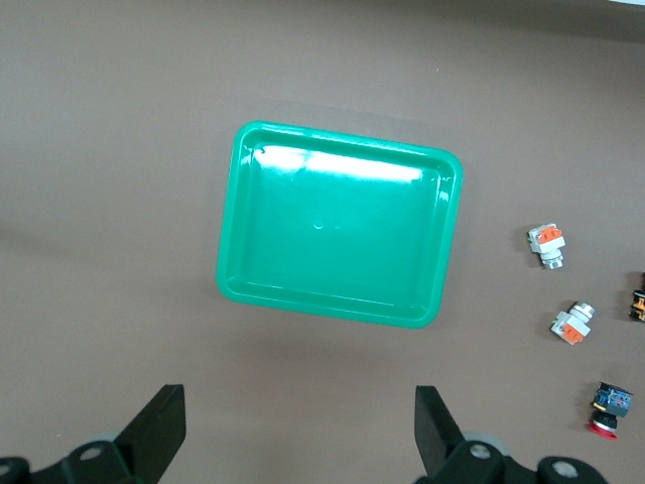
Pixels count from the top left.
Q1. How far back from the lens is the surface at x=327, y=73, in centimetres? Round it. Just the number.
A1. 57

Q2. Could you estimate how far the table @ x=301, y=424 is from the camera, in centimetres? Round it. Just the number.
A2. 62

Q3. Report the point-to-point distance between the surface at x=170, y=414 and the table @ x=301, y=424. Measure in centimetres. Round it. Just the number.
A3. 53

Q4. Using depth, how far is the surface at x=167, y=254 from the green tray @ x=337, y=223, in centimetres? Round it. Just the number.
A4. 26

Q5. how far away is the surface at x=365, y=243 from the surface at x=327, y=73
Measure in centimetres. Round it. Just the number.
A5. 26

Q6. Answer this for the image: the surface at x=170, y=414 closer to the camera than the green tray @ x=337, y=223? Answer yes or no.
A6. yes

